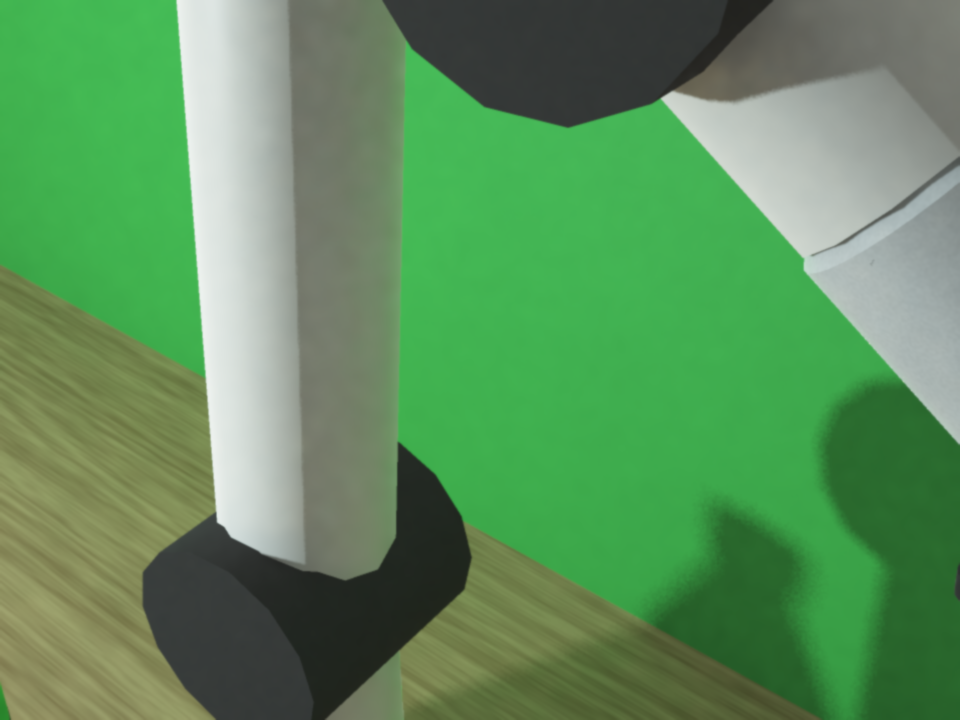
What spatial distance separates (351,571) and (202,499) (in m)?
0.41

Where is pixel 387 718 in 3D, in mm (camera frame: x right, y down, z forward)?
(-32, 123, 475)

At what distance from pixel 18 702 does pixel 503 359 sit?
0.30 metres

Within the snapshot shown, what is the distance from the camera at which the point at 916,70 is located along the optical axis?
0.21 m

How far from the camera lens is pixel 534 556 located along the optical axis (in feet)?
2.53

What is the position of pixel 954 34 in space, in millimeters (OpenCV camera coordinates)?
(72, -50, 211)

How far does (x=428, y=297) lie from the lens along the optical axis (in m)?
0.74

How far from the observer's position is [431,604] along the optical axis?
0.46 metres

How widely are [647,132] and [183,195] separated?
0.37 metres

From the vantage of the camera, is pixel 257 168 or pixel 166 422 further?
pixel 166 422

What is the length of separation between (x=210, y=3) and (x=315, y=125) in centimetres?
3.7

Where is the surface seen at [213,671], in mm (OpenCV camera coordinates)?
(-86, 100, 445)

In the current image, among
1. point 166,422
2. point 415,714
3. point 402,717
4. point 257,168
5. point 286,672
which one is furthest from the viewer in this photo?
point 166,422

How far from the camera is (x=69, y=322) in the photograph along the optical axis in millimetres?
1001

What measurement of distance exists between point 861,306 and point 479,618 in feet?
1.72

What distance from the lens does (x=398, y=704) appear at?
0.48 m

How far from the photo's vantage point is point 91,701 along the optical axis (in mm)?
686

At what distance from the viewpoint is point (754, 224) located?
57.4cm

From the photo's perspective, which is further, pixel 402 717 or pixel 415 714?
pixel 415 714

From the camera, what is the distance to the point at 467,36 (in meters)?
0.23

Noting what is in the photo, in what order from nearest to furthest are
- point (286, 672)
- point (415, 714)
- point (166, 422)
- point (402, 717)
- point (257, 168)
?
point (257, 168) → point (286, 672) → point (402, 717) → point (415, 714) → point (166, 422)
